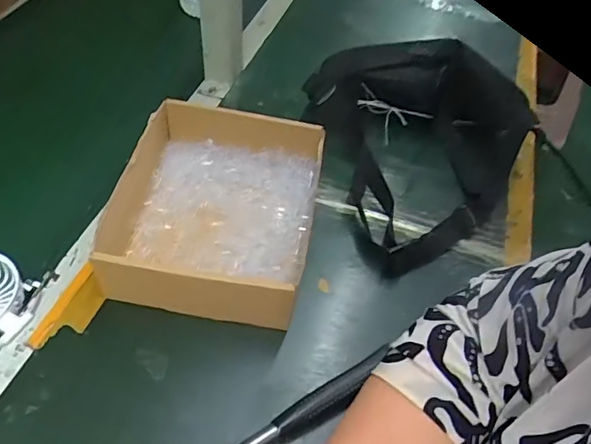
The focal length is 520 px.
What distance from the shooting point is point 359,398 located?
1.288 feet

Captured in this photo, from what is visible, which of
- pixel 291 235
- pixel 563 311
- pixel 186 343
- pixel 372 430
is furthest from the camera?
pixel 291 235

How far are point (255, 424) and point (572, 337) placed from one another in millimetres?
241

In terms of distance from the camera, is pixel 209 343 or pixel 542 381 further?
pixel 209 343

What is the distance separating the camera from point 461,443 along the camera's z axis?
1.176 feet

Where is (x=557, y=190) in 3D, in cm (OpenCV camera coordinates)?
(82.5, -10.0, 163.8)

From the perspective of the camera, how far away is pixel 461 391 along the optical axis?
362 mm

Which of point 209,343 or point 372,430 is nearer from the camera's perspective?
point 372,430

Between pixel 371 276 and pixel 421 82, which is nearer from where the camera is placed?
pixel 371 276

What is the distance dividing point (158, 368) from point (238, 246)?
135mm

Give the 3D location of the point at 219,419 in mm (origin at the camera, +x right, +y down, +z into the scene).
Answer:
(-60, 156, 412)

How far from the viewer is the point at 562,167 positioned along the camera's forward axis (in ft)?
5.327

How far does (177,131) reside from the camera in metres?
0.565

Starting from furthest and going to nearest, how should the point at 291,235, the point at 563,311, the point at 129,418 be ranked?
1. the point at 291,235
2. the point at 129,418
3. the point at 563,311

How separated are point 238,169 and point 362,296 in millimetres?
186

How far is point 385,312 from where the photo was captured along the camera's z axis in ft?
1.611

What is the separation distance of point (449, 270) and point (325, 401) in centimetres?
20.0

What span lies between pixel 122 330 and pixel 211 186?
17.2 cm

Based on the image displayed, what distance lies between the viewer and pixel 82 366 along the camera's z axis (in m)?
0.424

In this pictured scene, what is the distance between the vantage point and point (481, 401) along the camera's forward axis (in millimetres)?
362

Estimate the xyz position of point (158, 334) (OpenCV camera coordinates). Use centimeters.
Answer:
(-12.0, 9.8, 45.4)

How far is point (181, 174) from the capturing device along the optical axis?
0.547 metres

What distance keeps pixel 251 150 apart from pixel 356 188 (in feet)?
0.409
